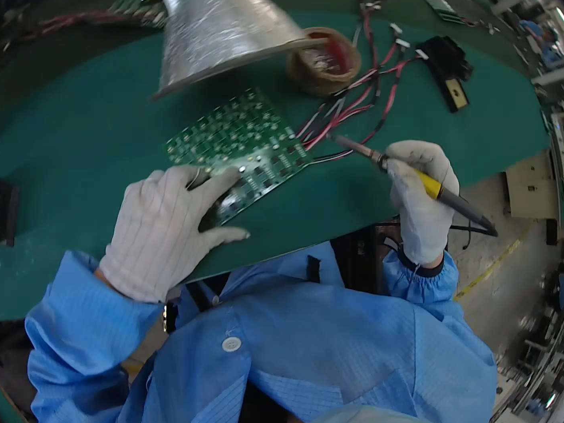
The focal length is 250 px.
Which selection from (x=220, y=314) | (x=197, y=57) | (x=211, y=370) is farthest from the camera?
(x=220, y=314)

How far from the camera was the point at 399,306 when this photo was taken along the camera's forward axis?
229mm

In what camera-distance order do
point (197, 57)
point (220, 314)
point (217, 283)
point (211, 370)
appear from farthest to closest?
1. point (217, 283)
2. point (220, 314)
3. point (211, 370)
4. point (197, 57)

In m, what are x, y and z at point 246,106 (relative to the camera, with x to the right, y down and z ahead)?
(-0.041, -0.128, 0.276)

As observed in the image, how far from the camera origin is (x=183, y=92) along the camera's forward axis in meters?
0.261

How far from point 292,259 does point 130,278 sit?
1.051ft

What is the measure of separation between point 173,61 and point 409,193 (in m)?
0.221

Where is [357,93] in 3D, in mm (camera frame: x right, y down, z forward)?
(112, -169, 312)

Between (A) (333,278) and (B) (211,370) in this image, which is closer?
(B) (211,370)

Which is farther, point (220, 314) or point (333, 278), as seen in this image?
point (333, 278)

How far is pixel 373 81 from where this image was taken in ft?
1.044

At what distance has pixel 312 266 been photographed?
0.454 metres

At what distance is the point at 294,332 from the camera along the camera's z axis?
23.6 centimetres

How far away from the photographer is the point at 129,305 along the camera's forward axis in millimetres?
165

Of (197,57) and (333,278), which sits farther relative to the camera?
(333,278)

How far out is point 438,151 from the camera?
0.604 ft

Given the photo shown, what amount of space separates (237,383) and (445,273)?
28.2 cm

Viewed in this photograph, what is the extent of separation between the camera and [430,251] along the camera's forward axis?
0.225 metres

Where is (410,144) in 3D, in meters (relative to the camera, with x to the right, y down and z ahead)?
(0.116, -0.060, 0.192)

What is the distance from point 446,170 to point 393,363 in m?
0.185

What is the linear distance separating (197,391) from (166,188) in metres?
0.187

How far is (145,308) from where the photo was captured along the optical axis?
7.10 inches

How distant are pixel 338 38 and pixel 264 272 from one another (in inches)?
15.72
